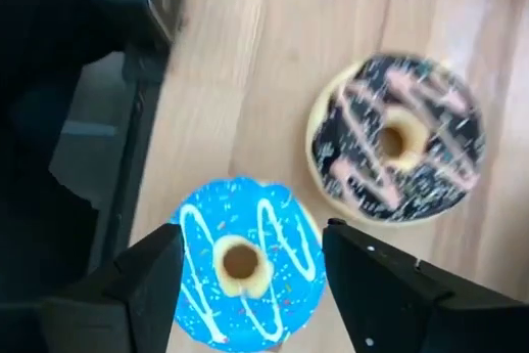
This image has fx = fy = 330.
If you listed the objects in the order a Hebrew reader scans a line, which comes last, the chocolate donut located at column 395, row 137 or the blue frosted donut located at column 247, row 209? the blue frosted donut
After spinning the image a half circle, would the chocolate donut located at column 395, row 137 lie left or right of centre? left
